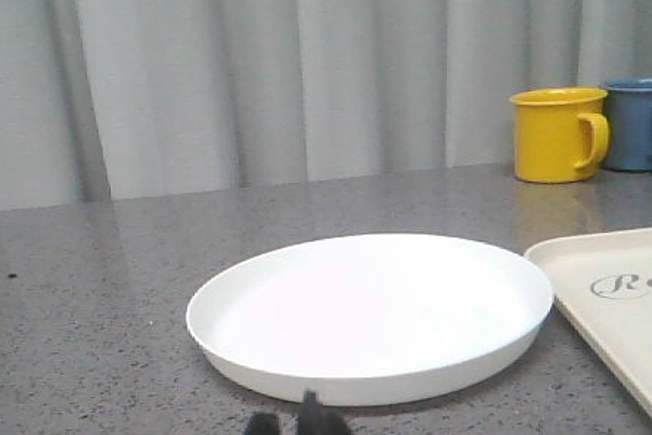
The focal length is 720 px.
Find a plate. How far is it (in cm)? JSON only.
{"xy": [373, 310], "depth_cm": 40.0}
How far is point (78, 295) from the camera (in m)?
0.478
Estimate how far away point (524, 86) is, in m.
0.687
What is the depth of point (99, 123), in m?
0.681
